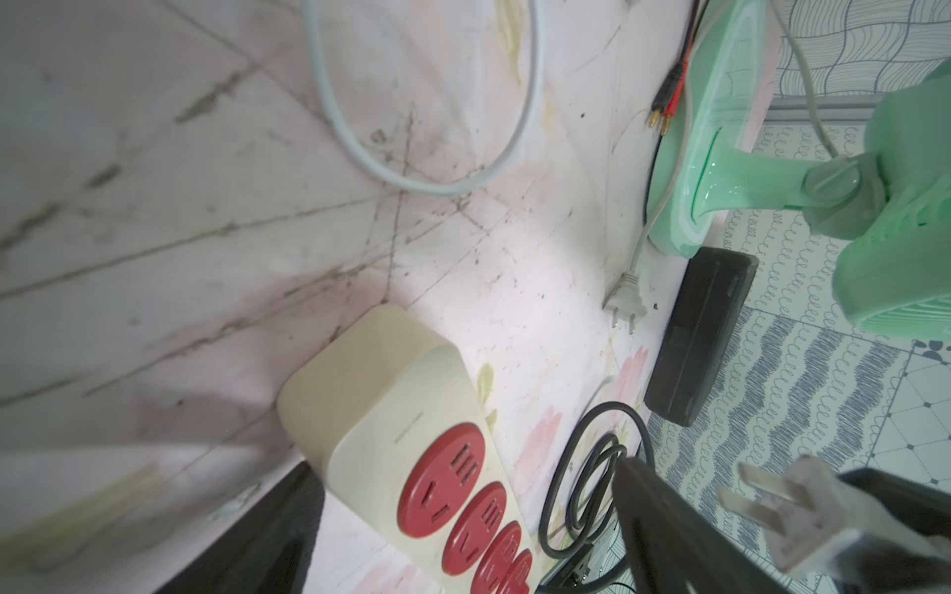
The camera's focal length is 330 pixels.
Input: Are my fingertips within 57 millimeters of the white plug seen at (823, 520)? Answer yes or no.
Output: no
